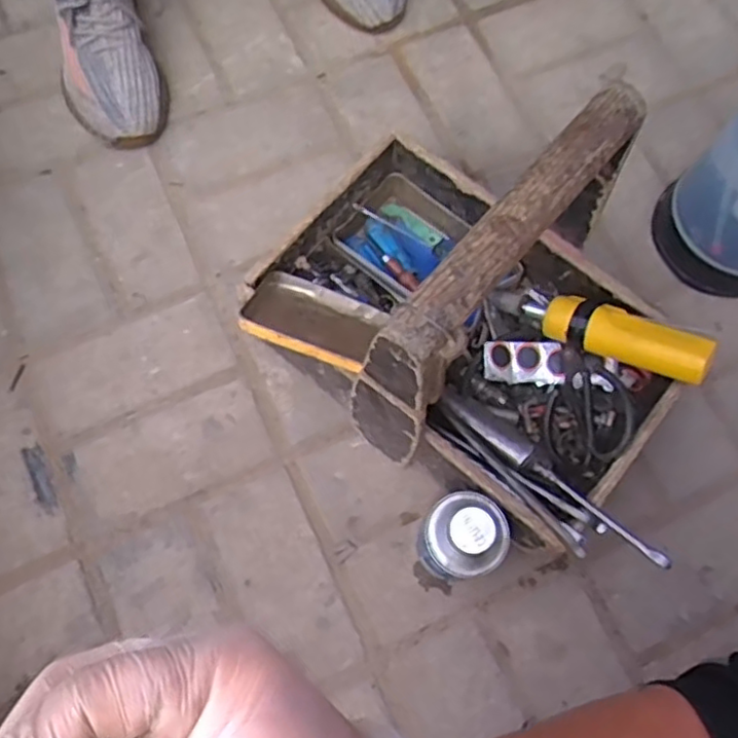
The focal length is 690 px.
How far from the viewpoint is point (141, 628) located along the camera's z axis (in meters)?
0.59

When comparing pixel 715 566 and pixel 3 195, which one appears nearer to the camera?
pixel 715 566

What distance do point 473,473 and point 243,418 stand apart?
0.24 m

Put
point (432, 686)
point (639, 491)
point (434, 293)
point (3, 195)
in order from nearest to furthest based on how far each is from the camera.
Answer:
1. point (434, 293)
2. point (432, 686)
3. point (639, 491)
4. point (3, 195)

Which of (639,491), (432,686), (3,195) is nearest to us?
(432,686)

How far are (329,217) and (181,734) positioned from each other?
520 mm

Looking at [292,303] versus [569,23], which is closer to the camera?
[292,303]

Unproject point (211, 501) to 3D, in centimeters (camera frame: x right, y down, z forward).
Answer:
(-14.7, 12.3, 63.9)

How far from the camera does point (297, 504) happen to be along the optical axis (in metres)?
0.64

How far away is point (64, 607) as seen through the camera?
60.2 centimetres

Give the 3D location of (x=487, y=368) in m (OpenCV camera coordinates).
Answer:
(0.109, 0.000, 0.631)

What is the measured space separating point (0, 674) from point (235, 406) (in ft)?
0.99

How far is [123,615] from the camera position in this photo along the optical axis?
0.60m

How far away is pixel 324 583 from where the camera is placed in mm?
618

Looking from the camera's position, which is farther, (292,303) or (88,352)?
(88,352)

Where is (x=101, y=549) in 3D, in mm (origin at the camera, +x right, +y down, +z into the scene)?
(-242, 163, 622)

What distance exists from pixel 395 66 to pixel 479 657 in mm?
631

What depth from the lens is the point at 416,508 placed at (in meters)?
0.64

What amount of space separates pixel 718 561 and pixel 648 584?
7.1 centimetres

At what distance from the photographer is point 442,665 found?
0.60 metres

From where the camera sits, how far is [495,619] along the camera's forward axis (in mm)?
616

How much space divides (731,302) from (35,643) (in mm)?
735

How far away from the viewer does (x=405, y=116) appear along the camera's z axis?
75.6 cm
